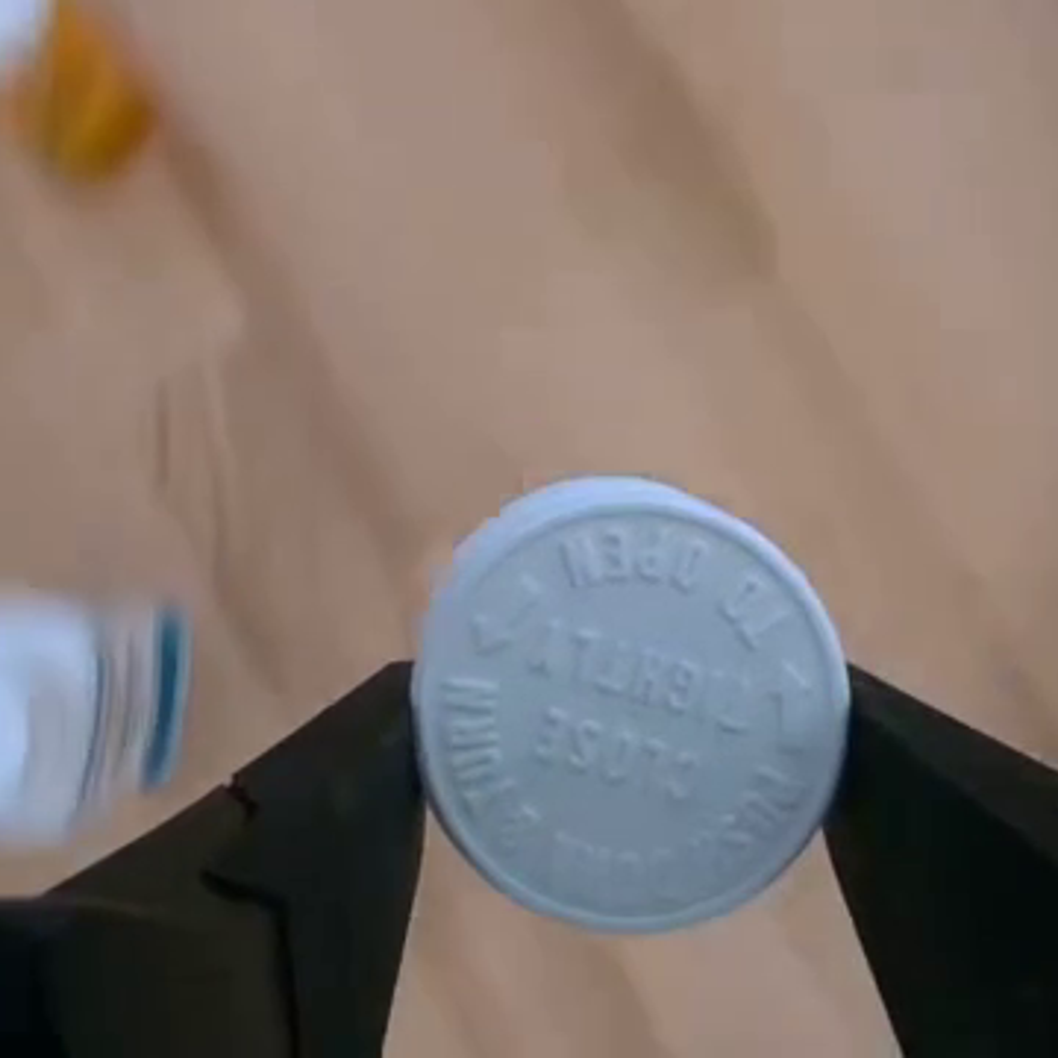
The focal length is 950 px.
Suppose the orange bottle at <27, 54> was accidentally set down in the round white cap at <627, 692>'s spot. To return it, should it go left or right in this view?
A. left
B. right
A. left
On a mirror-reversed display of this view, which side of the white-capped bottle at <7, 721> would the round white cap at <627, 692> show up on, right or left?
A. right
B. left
B. left
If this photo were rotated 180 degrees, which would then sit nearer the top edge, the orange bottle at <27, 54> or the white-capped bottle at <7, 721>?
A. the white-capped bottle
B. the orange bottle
A. the white-capped bottle
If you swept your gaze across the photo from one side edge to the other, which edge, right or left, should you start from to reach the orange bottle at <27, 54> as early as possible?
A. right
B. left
B. left
